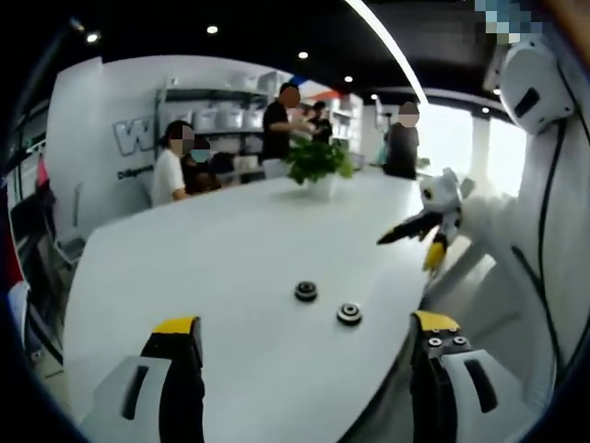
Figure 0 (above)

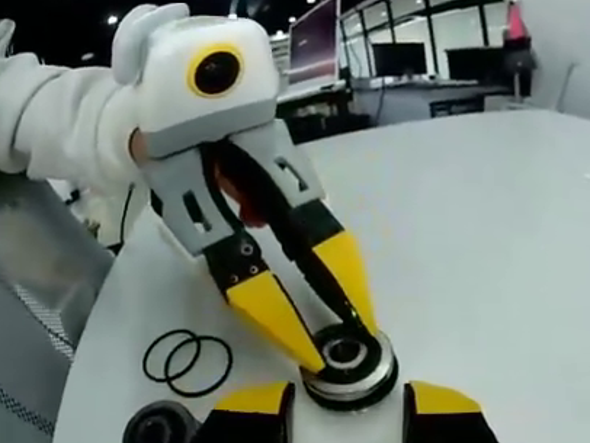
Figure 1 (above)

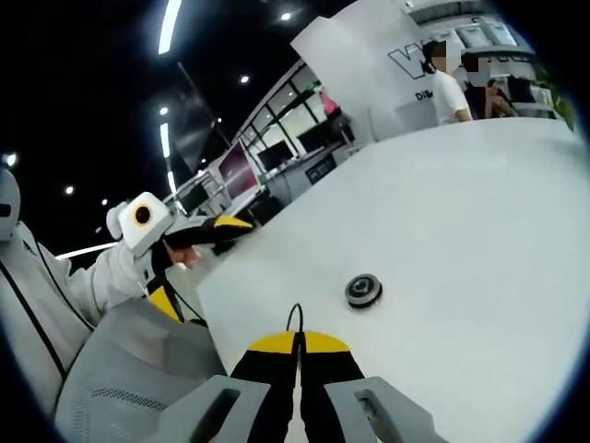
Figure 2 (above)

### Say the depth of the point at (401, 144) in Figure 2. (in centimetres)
70.6 centimetres

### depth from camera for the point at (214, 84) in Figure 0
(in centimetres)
162.3 centimetres

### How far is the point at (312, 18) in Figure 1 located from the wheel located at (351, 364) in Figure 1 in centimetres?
86.4 centimetres

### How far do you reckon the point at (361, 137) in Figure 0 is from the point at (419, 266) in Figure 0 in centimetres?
527.8 centimetres

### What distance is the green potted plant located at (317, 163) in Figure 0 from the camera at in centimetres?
86.8 centimetres

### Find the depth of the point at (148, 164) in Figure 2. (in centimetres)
289.5 centimetres

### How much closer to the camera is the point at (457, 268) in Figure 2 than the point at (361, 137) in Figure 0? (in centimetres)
468.6 centimetres

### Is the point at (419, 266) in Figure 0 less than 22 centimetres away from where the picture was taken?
no

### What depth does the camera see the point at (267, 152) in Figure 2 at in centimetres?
259.7 centimetres

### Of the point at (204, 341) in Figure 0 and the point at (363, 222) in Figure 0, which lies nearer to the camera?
the point at (204, 341) in Figure 0

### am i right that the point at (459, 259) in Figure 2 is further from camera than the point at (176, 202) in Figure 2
no

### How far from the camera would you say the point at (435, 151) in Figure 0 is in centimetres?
384.5 centimetres

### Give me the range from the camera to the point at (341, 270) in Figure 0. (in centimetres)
43.0 centimetres

